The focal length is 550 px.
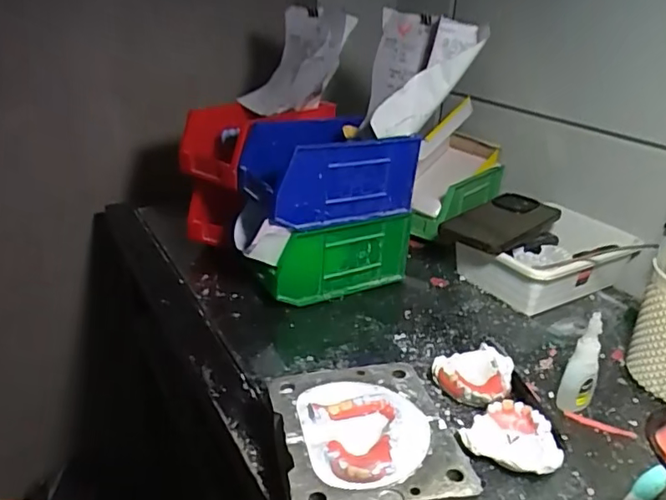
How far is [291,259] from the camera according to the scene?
55.3 centimetres

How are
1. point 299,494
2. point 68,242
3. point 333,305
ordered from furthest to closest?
1. point 68,242
2. point 333,305
3. point 299,494

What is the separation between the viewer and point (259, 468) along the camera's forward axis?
39.2 cm

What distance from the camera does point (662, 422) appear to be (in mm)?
305

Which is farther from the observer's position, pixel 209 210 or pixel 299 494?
pixel 209 210

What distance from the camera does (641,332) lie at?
479 millimetres

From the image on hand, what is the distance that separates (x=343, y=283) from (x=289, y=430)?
9.59 inches

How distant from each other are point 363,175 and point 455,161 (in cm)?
27.9

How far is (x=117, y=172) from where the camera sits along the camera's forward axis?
0.952 m

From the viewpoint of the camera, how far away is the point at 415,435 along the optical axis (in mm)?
372

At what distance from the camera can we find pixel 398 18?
1.836 ft

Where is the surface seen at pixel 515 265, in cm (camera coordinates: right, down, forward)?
(18.5, 1.6, 56.4)

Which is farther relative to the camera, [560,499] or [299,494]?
[560,499]

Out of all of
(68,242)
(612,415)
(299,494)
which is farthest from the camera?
(68,242)

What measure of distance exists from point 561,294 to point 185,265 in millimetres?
420

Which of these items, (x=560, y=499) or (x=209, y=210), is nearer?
(x=560, y=499)

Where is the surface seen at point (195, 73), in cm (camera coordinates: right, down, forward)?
(-18.0, -23.0, 72.2)

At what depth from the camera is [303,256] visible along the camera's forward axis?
1.826 ft

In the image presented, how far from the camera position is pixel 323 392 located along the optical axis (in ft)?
1.333

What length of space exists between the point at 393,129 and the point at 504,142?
0.883 ft

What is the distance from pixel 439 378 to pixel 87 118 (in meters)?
0.746

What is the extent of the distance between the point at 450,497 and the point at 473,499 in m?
0.015

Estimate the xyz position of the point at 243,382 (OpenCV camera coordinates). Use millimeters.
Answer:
(-77, 113, 475)
